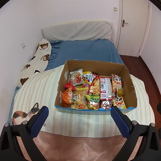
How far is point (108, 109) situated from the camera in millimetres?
318

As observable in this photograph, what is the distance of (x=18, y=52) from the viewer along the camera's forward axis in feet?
2.55

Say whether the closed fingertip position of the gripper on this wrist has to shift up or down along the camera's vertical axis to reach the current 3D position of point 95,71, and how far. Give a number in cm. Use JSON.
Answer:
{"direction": "up", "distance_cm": 9.3}

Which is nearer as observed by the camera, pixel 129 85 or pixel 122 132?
pixel 122 132

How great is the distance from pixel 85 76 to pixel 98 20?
4.755 ft

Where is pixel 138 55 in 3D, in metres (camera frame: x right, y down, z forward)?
(1.757, -0.778, 1.714)

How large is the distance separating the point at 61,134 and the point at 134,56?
249.8 centimetres

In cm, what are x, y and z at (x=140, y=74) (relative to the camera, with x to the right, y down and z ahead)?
(142.9, -15.9, 136.7)

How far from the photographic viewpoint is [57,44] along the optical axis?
144.0cm

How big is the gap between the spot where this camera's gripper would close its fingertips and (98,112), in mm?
188

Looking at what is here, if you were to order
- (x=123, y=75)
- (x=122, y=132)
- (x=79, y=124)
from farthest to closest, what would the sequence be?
(x=123, y=75), (x=79, y=124), (x=122, y=132)

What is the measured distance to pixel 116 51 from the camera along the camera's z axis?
3.802 ft

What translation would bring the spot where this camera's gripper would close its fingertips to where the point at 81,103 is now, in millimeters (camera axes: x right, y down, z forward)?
(6, 56, 183)

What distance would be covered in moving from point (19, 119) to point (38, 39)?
153.5 cm

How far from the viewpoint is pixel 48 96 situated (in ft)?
1.23

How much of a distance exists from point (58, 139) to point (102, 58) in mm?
1077

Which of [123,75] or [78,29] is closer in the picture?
[123,75]

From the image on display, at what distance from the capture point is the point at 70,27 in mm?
1277

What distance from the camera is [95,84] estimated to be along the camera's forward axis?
0.38 m

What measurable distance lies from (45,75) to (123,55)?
2054mm

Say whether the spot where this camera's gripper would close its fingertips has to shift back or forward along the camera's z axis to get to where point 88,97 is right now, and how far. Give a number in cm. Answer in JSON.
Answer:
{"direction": "forward", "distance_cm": 21.6}

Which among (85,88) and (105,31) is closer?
(85,88)

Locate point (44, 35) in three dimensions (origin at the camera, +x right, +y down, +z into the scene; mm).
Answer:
(-825, -1065, 1390)

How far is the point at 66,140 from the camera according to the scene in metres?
0.27

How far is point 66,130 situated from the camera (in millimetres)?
291

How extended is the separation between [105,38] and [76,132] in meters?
1.72

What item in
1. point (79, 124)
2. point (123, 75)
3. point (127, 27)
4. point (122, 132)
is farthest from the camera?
point (127, 27)
